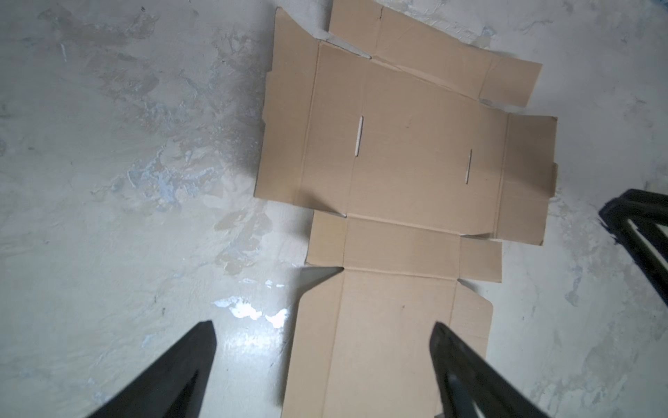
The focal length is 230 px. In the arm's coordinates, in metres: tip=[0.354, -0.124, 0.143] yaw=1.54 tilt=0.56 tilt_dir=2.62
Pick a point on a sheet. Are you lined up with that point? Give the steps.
Sheet: at (404, 162)
Where the gripper would land: (278, 264)
Offset right in the picture ≈ 0.136 m
Offset up in the picture ≈ 0.094 m
Picture right, in the arm's axes = (cos(yaw), sin(yaw)) = (cos(1.54), sin(1.54)) = (0.031, 1.000)
Picture up, in the arm's axes = (-sin(yaw), cos(yaw)) = (-1.000, 0.031)
Move = offset right × picture right + offset up × picture up = 0.136 × (0.031, 1.000) + 0.094 × (-1.000, 0.031) = (-0.090, 0.139) m
Target = tip + move = (0.354, -0.124) + (-0.090, 0.139) = (0.264, 0.015) m
Length of the move = √((-0.090)² + 0.139²) = 0.166 m
Lined up (within 0.02 m)? 0.166 ≥ 0.02, so no
